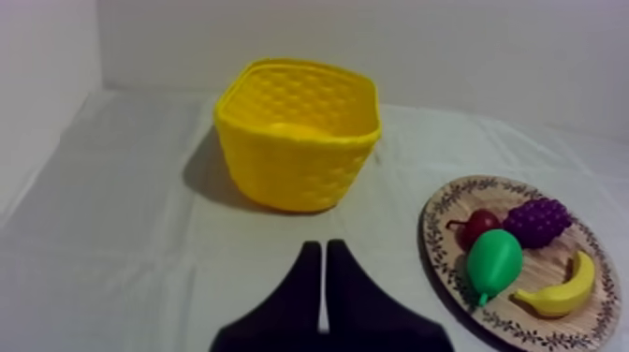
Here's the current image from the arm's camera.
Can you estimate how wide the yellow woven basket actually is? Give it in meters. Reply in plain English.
Approximately 0.173m.
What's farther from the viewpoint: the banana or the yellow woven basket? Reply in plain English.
The yellow woven basket sits farther back.
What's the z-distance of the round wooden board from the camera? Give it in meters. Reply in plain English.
0.314m.
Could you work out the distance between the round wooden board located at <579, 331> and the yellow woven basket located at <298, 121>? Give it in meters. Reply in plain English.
0.522m
